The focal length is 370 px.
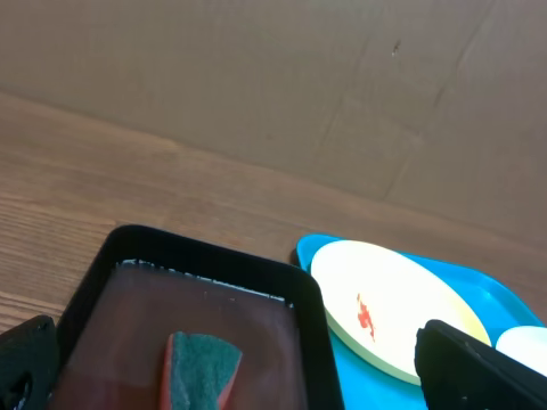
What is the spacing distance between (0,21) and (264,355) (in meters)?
0.56

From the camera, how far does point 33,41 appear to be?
0.50 metres

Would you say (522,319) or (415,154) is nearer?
(522,319)

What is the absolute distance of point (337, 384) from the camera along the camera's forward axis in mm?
259

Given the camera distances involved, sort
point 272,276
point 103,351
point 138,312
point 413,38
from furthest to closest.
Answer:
point 413,38, point 272,276, point 138,312, point 103,351

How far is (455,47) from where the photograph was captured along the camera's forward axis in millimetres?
545

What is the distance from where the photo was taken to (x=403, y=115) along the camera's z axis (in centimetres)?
59.1

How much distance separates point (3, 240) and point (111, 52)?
12.96 inches

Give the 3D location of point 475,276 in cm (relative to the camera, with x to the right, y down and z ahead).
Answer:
(27.1, 9.6, 52.3)

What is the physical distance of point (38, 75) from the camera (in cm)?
52.0

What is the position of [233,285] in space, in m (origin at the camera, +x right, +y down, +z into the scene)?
(-0.039, 0.076, 0.346)

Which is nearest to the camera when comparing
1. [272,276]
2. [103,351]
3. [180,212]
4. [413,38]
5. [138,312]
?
[103,351]

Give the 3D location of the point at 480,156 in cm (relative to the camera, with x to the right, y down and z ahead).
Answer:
(33.6, -7.9, 63.5)

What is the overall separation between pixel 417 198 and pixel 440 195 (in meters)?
0.04

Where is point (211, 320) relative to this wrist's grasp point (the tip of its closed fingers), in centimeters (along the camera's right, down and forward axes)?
(-4.3, 6.3, 21.1)

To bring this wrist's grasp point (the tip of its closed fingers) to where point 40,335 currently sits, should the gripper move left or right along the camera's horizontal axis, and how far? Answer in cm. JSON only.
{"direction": "left", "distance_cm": 4.5}

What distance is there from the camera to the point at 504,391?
0.229 feet

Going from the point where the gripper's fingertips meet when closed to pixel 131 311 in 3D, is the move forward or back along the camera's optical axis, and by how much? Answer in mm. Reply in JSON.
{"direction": "forward", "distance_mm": 188}

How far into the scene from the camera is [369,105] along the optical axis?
578mm

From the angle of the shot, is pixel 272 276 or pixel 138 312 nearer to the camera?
pixel 138 312

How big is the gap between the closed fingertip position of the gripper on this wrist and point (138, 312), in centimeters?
22.0

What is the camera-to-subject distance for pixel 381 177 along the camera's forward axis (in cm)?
64.2

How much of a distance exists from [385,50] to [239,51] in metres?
0.21

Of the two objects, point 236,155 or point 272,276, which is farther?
point 236,155

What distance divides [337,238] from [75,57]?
1.482 feet

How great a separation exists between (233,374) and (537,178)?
64.9cm

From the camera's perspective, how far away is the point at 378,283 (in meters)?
0.45
